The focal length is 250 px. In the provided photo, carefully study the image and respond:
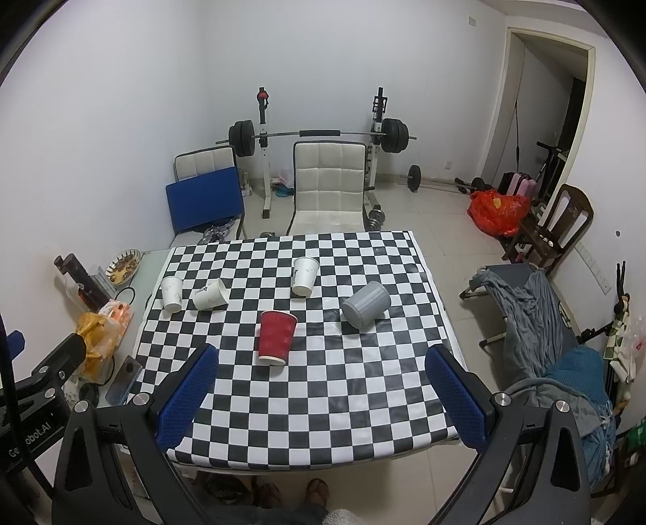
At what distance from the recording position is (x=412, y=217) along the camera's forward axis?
7.368 ft

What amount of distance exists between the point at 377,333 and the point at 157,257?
0.834 meters

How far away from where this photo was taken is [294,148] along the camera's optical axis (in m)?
1.265

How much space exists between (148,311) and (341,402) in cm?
63.7

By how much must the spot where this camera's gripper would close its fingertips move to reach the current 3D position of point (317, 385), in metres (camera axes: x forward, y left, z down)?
(0.410, 0.010, 0.223)

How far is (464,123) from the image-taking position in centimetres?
211.6

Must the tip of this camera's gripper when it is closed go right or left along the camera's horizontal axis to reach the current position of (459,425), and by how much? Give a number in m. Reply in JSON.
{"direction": "right", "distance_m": 0.053}

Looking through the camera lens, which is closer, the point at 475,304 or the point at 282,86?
the point at 475,304

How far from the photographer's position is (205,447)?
0.417 meters

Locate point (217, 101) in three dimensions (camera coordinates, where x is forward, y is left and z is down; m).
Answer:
(1.769, 0.976, -1.608)

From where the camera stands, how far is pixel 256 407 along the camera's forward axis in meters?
0.497

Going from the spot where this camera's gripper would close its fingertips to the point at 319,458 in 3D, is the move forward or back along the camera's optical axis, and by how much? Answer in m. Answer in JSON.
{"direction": "forward", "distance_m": 0.295}

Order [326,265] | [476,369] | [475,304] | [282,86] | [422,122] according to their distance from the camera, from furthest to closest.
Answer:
1. [422,122]
2. [282,86]
3. [475,304]
4. [476,369]
5. [326,265]

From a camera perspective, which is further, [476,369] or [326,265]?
[476,369]

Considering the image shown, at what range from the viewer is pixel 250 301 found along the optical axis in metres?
0.692

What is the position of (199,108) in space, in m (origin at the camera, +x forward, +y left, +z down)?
(1.538, 1.010, -1.372)

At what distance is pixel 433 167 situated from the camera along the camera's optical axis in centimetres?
258.5

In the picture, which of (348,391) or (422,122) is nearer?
(348,391)

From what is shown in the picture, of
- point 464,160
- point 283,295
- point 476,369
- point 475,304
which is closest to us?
point 283,295

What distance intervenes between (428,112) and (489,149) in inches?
38.85

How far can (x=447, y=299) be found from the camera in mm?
1615

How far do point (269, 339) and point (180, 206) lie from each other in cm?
120.4

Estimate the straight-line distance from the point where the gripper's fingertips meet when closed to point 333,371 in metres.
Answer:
0.476

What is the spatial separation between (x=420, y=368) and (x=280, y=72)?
7.897ft

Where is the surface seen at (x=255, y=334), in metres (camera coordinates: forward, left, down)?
(0.625, 0.172, 0.157)

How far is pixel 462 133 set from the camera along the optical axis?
2.211 meters

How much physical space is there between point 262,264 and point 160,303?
367 millimetres
